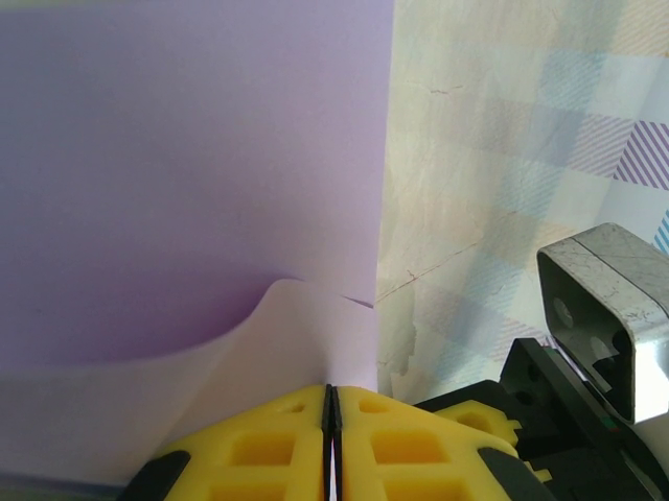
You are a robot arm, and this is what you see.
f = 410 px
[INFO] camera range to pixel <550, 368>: 156 mm
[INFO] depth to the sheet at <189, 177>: 53 mm
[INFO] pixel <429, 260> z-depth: 129 mm
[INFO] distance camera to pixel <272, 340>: 91 mm
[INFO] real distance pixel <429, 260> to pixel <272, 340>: 60 mm
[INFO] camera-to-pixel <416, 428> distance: 70 mm
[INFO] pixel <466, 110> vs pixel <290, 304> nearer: pixel <290, 304>
